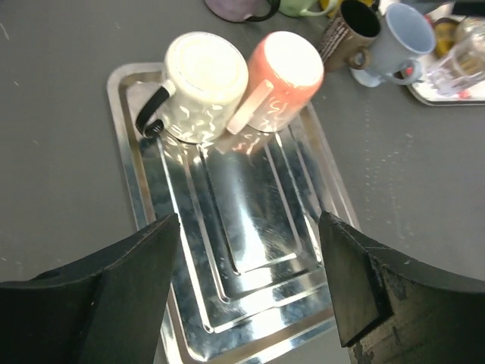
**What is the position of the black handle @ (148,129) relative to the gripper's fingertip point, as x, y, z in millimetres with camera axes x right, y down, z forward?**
-102, -74, 156

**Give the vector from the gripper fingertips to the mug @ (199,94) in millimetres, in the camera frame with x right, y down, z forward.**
-43, -99, 119

